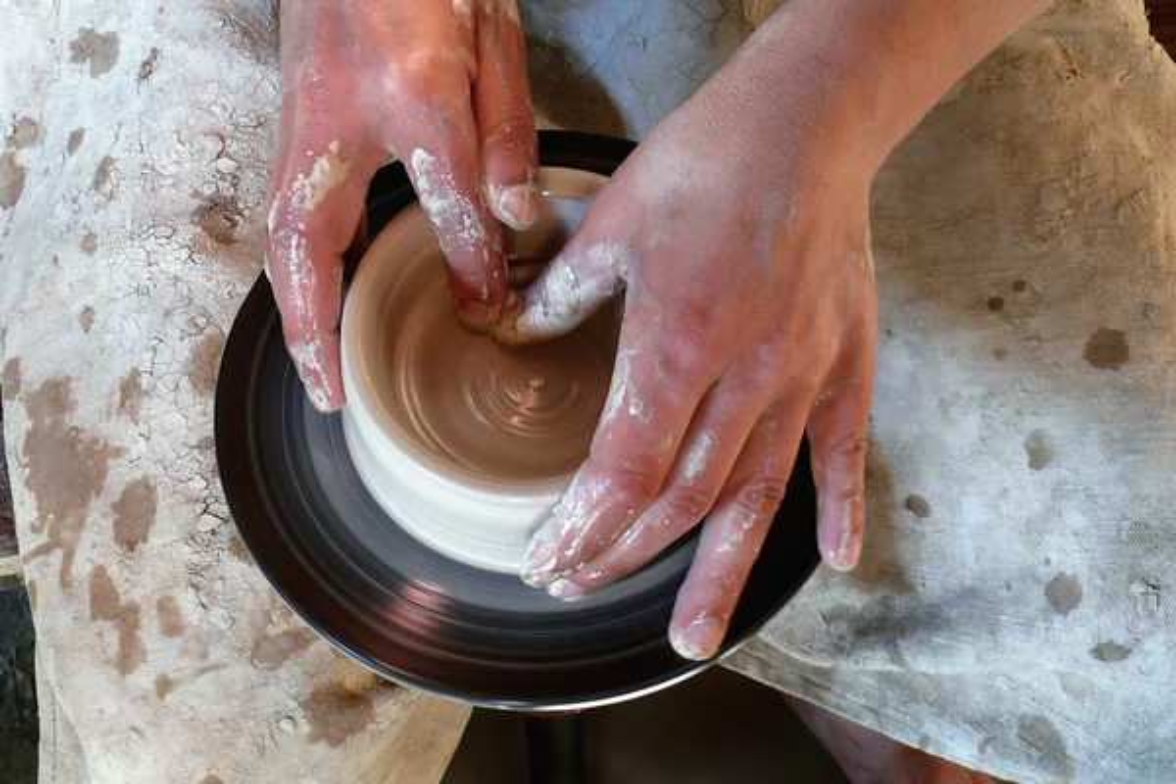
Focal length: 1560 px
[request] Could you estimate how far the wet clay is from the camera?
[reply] approx. 0.547 m
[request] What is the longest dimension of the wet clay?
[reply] approx. 0.135 m
